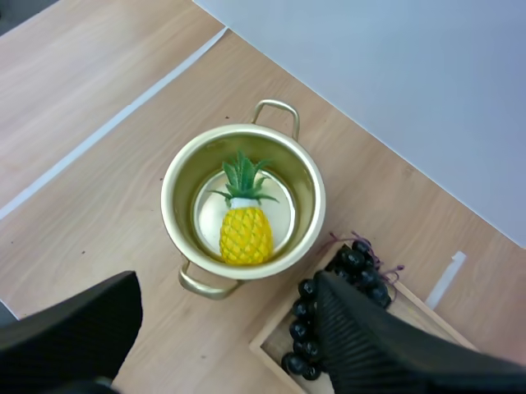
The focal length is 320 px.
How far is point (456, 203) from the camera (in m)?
0.41
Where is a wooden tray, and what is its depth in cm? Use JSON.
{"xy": [271, 344], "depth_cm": 33.7}
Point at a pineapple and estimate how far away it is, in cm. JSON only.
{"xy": [245, 240], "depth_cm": 32.2}
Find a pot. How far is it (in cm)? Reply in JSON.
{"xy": [194, 211], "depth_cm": 36.9}
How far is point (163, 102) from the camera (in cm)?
43.4
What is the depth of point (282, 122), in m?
0.43
